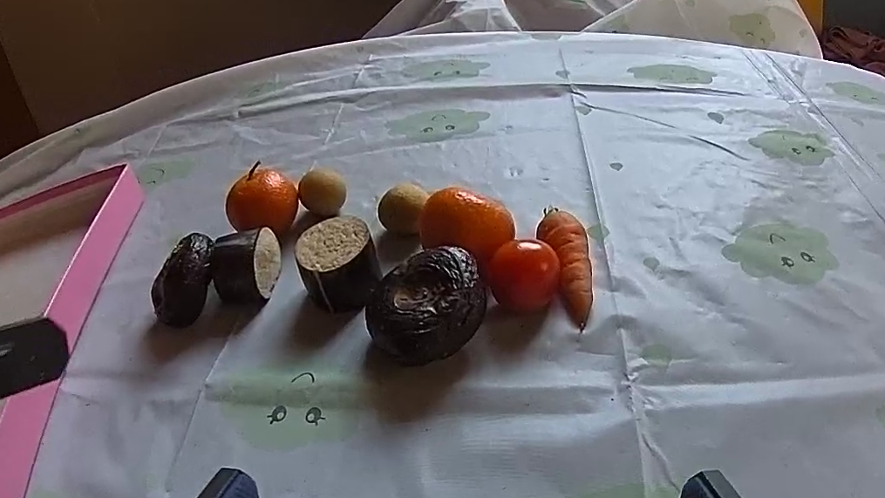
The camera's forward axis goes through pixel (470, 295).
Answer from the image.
Q1. What translation vector, in millimetres, points from the camera to the carrot? Axes: x right, y down, z forward.
A1. (42, -21, 213)

